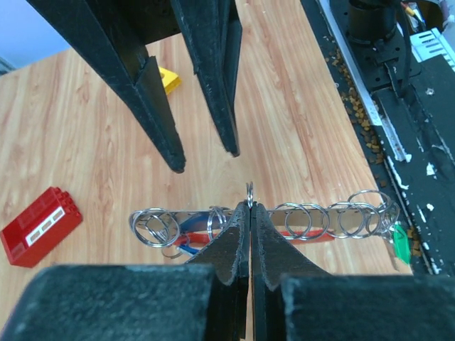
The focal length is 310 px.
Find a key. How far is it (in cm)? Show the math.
Location: (401, 243)
Edges: (397, 222), (404, 263)
Size in the image = sqrt((404 - 397)**2 + (263 - 222)**2) = 42 px
Physical size ~ 4.4 cm
Distance = focal length * physical size / size in the image = 310 * 4.4 / 42 = 32.5 cm
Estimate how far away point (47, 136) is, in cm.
55.2
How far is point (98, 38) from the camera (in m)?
0.115
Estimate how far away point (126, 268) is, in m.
0.034
